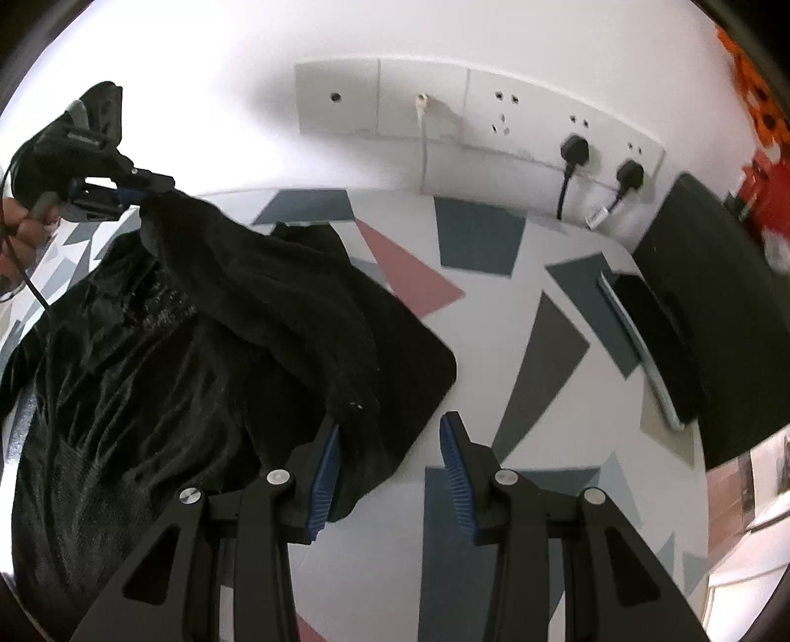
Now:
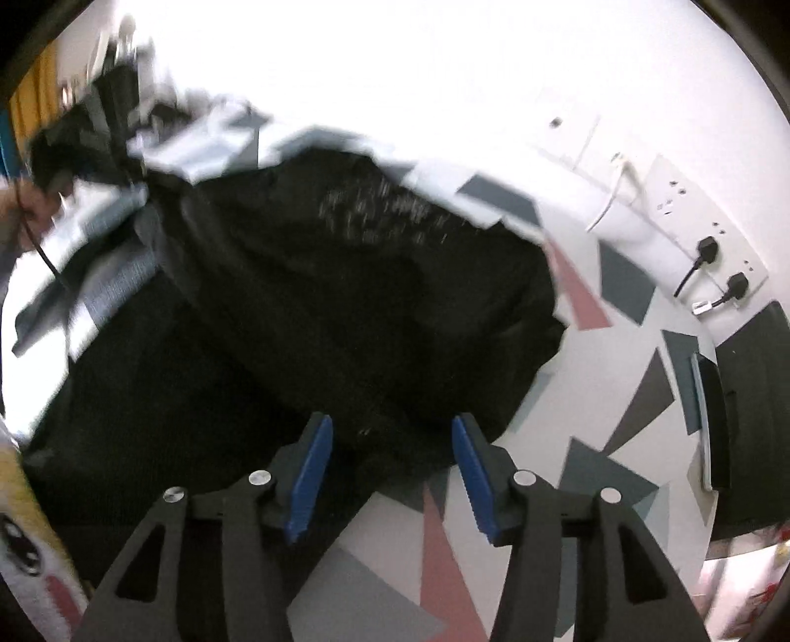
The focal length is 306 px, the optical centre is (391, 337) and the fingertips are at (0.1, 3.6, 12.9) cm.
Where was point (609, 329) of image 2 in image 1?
[462, 300]
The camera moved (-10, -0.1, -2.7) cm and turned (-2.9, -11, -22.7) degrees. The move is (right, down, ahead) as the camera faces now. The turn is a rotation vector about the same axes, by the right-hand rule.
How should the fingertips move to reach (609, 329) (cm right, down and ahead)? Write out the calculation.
In image 1: (462, 300)
Lens distortion: too large to triangulate
Depth by eye ≈ 23.1 cm
Right of the camera ≈ 20.1 cm
Down from the camera ≈ -0.8 cm
Offset = (right, down, depth) − fingertips = (20.1, -0.8, 23.1) − (0.1, 3.6, 12.9) = (20.0, -4.4, 10.2) cm
If I closed now, would that point be between the fingertips? no
